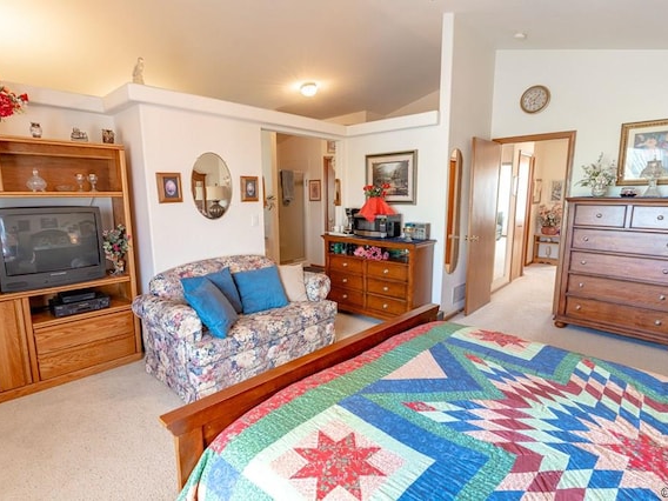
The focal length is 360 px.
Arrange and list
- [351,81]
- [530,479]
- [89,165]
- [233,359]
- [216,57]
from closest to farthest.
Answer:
[530,479] < [233,359] < [89,165] < [216,57] < [351,81]

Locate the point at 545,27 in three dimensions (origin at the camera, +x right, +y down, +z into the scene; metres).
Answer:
(1.97, -2.08, 3.38)

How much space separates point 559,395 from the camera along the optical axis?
1.32 m

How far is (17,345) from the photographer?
2.51m

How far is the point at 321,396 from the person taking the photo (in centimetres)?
127

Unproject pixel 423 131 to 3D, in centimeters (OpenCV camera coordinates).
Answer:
(97, -129, 392)

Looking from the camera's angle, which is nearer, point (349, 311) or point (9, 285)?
point (9, 285)

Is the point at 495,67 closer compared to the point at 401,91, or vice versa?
the point at 495,67

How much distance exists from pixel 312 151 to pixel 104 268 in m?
4.48

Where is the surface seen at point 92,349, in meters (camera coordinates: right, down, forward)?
(-1.88, 0.77, 2.81)

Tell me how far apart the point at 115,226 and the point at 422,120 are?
314cm

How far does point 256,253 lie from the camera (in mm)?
3705

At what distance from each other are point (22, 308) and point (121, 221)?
3.05 ft

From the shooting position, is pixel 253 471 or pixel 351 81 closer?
pixel 253 471

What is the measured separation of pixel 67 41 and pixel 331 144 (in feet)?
13.1

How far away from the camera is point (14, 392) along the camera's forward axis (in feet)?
8.23

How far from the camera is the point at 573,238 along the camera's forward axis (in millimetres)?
3598

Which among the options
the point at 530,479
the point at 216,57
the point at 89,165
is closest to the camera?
the point at 530,479

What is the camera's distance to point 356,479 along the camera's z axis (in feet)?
3.01

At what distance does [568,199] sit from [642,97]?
1181 mm

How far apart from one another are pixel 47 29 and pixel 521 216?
6.49 m

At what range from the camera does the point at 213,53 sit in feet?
12.2

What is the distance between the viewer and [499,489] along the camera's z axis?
2.87 feet
